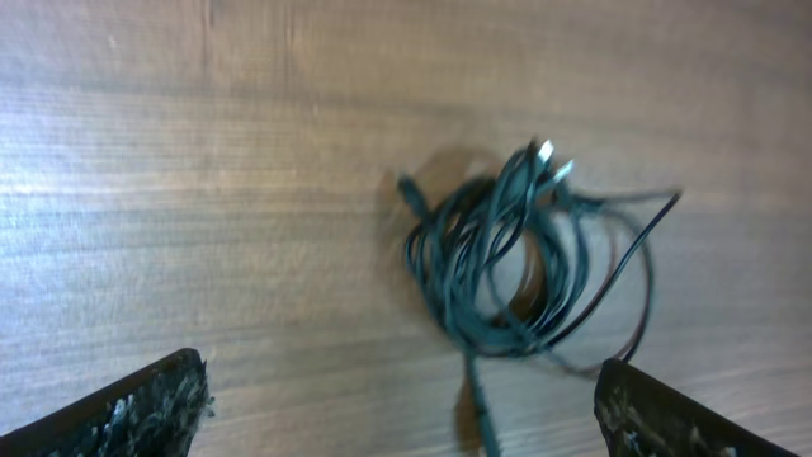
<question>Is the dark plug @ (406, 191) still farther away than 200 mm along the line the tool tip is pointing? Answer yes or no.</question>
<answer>no</answer>
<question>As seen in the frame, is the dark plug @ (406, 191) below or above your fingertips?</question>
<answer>above</answer>
